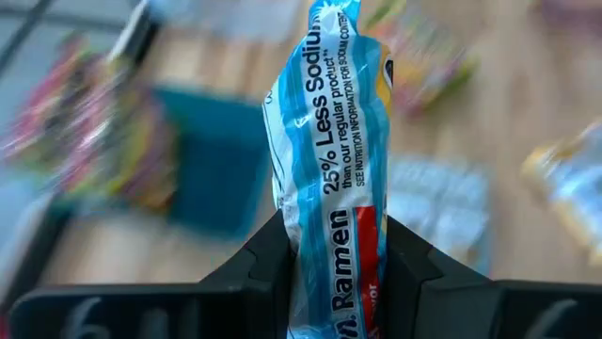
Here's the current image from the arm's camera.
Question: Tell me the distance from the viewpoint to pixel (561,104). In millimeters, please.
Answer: 361 mm

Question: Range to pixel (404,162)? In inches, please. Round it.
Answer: 12 in

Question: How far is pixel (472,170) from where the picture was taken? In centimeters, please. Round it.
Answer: 30 cm

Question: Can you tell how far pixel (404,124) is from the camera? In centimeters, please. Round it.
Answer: 35 cm

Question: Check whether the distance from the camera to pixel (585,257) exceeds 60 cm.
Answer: no

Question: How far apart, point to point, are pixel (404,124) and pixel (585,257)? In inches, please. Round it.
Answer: 8 in

